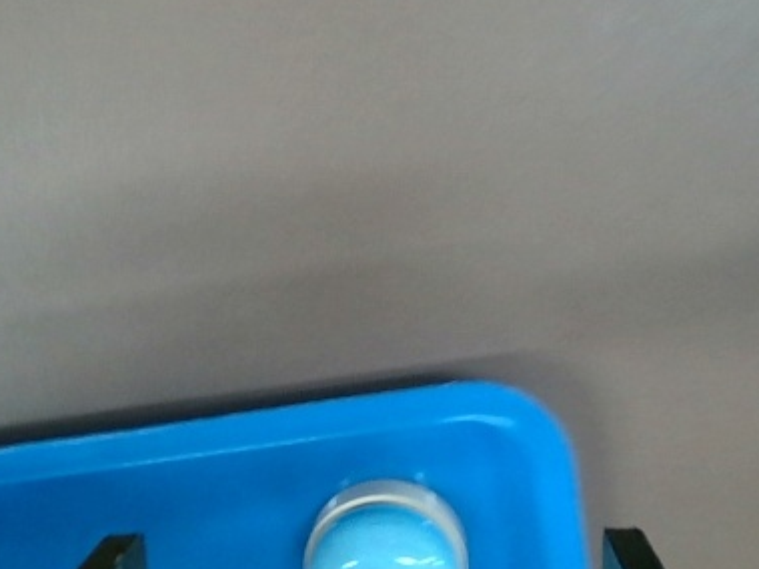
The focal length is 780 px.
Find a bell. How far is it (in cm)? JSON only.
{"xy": [387, 565], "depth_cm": 28.1}
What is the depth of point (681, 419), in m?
0.306
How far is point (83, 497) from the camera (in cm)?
31.8
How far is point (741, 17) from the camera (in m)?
0.276
